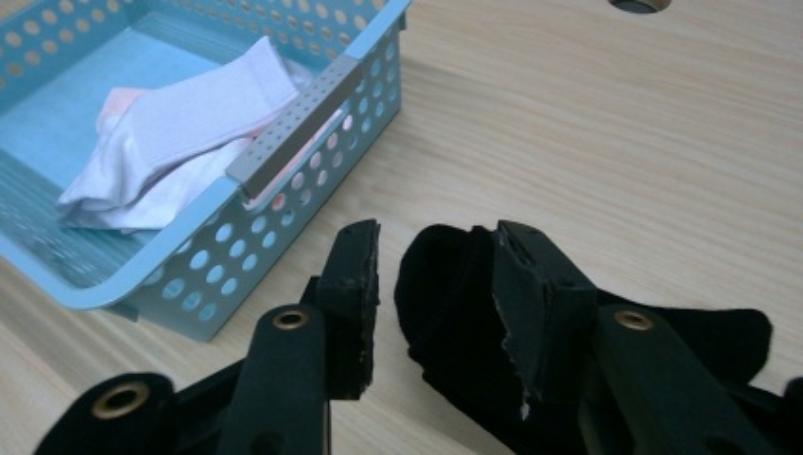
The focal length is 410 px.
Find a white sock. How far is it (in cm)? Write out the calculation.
Location: (192, 124)
Edges: (69, 186), (283, 64)
Size in pixels = sqrt((283 - 69)**2 + (186 - 64)**2) = 246 px
True size ~ 14.6 cm
Distance from the camera = focal length * true size / size in pixels = 410 * 14.6 / 246 = 24.3 cm
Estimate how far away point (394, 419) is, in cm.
18.5
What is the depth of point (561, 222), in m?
0.229
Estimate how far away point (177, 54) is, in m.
0.333
